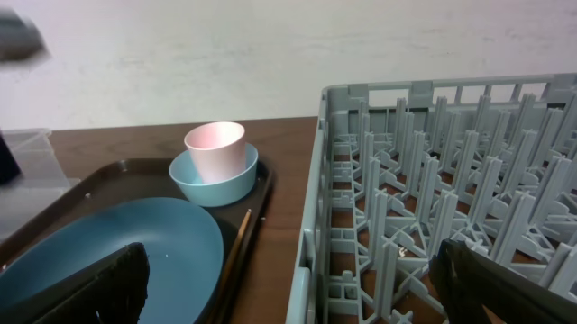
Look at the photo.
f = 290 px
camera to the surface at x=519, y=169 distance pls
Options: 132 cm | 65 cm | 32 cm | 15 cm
32 cm
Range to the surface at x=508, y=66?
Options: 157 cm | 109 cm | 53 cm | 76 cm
53 cm
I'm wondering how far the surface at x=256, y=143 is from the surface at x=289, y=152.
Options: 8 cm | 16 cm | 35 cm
8 cm
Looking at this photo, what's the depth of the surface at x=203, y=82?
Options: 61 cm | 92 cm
61 cm
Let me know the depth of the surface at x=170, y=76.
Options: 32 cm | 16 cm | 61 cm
61 cm
